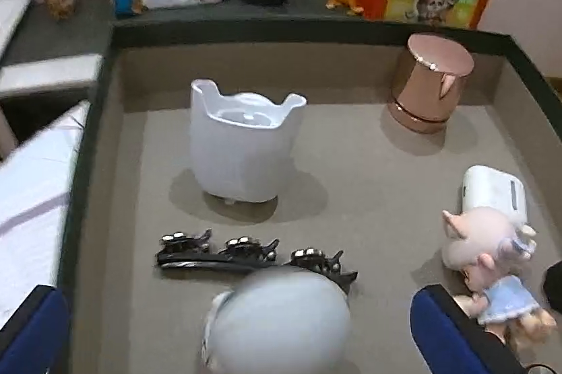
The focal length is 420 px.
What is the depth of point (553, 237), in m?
0.203
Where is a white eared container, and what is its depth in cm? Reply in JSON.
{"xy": [242, 148], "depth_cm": 19.0}
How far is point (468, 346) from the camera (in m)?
0.076
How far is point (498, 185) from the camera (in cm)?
20.1
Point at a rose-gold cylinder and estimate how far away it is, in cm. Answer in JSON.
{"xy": [429, 84], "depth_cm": 22.6}
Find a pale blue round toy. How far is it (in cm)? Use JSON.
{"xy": [279, 340], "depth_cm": 11.5}
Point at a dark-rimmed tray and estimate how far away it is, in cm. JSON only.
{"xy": [84, 266], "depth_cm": 16.2}
